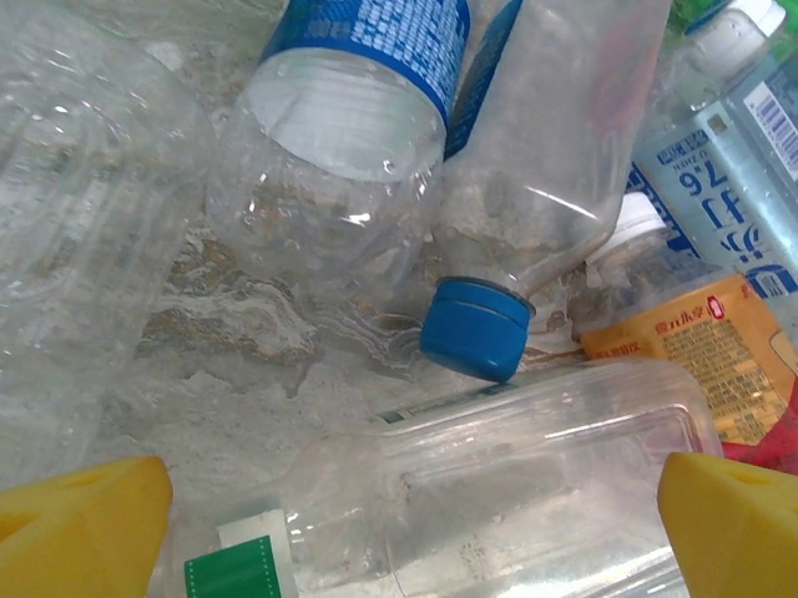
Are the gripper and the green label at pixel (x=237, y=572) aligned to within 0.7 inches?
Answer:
No
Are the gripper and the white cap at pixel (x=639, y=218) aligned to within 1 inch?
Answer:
No
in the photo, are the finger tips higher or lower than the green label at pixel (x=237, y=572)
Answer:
Higher
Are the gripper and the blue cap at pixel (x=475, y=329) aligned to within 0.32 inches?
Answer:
No
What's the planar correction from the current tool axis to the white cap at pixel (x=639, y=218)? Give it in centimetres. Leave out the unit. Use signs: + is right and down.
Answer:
(8.1, -2.3)
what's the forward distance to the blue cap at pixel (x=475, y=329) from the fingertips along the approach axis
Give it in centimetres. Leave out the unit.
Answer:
5.0
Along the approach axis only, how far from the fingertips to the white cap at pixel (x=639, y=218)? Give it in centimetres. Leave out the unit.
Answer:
10.1
